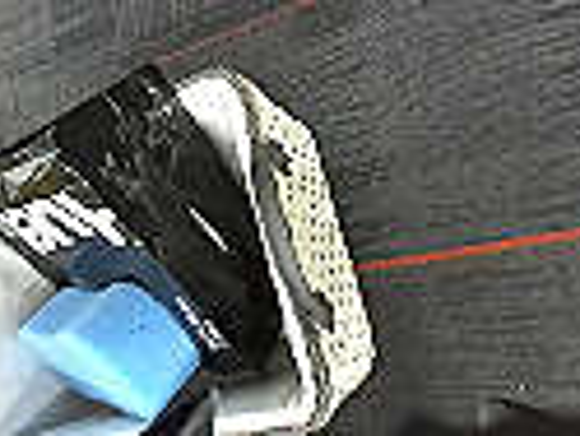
Q1. In three-dimensional space, how far apart are the surface at column 503, row 378 and the surface at column 192, row 299?
a: 30.0cm
b: 57.0cm
c: 15.8cm
A1. a

Q2. The surface at column 215, row 155 — depth?
a: 37.4cm
b: 21.5cm
A2. a

Q3. which one closer to camera, the surface at column 192, row 299 or the surface at column 322, row 201?
a: the surface at column 322, row 201
b: the surface at column 192, row 299
A3. b

Q4. Give me the direct distance from the surface at column 215, row 155 to the surface at column 308, row 48.
a: 7.5cm
b: 21.1cm
c: 12.6cm
A4. b

Q5. Which would the camera see as farther away: the surface at column 401, row 25 or the surface at column 503, row 378?
a: the surface at column 401, row 25
b: the surface at column 503, row 378
A5. a

